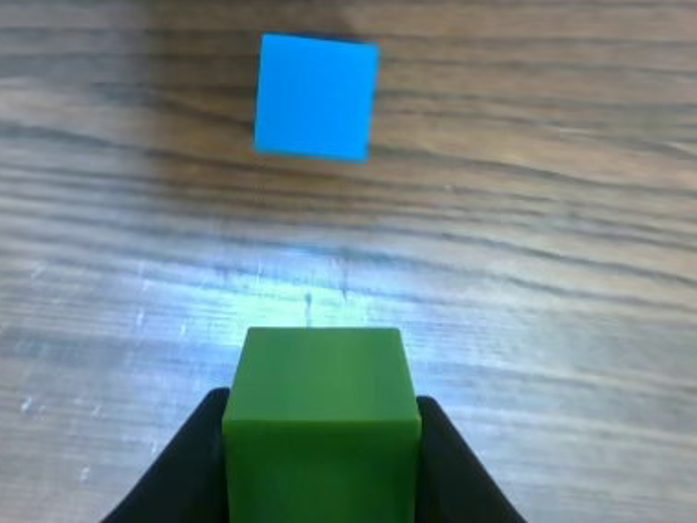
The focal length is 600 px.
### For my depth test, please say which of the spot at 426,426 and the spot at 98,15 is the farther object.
The spot at 98,15

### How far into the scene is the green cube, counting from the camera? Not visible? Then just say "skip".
7.9 cm

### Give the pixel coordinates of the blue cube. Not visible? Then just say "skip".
316,94

